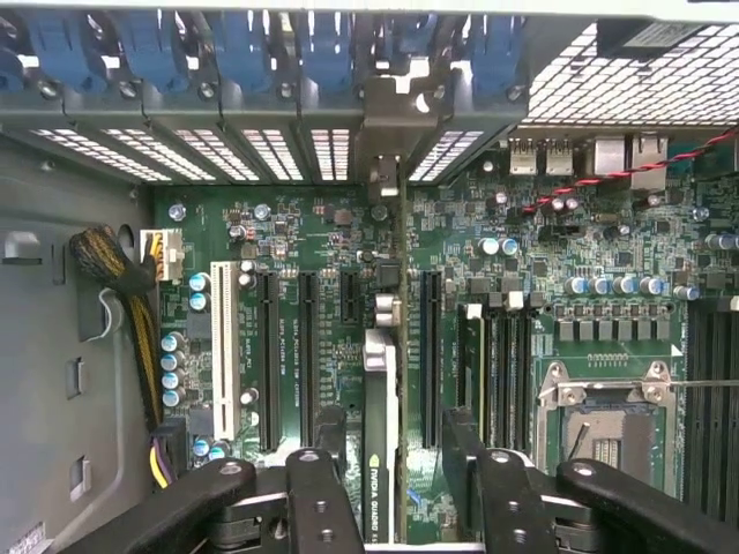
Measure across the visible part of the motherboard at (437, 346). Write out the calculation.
Physical size ≈ 27.3 cm
Edge pixels: (162, 364), (687, 331)
Size in pixels = sqrt((687 - 162)^2 + (364 - 331)^2) = 526 px
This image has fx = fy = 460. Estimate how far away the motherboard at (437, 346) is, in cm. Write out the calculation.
Distance = focal length * physical size / size in pixels = 460 * 27.3 / 526 = 23.9 cm
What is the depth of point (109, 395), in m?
0.193
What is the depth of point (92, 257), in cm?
15.7
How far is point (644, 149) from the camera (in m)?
0.205
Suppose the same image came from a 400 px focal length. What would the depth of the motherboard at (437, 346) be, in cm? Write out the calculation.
Distance = focal length * physical size / size in pixels = 400 * 27.3 / 526 = 20.8 cm
